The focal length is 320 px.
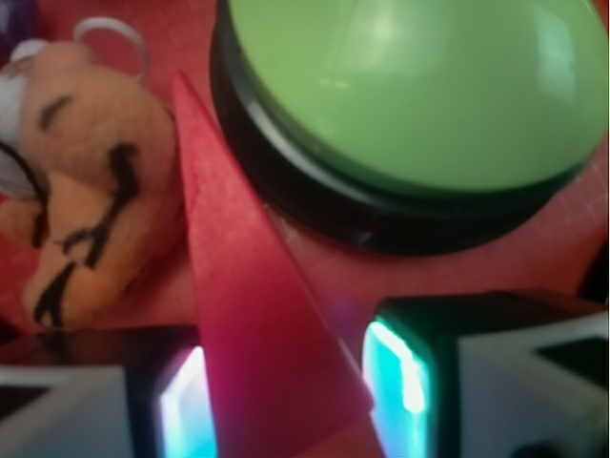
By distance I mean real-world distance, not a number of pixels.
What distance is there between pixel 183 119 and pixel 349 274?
49mm

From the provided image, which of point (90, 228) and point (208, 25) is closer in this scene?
point (90, 228)

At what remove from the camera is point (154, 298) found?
75 millimetres

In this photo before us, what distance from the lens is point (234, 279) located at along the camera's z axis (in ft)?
0.148

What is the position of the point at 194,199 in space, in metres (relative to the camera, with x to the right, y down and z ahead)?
(-0.014, -0.005, 0.046)

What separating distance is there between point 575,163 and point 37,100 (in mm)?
69

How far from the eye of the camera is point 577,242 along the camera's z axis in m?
0.074

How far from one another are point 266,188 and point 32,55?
0.057m

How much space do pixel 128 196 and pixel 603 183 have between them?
11.2cm

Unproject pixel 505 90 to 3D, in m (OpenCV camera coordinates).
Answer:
(0.031, -0.020, 0.042)

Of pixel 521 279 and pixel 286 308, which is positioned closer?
pixel 286 308

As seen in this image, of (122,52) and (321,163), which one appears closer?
(321,163)

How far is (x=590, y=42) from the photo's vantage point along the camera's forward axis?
0.042 m

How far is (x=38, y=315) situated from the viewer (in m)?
0.055

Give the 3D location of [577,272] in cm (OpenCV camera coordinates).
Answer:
(7.2, 1.0, 7.3)

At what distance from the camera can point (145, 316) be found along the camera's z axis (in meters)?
0.075

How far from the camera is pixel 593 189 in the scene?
7.5cm

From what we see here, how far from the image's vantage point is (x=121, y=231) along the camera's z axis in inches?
2.12

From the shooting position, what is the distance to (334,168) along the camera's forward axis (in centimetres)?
4.9

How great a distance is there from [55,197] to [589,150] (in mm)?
85
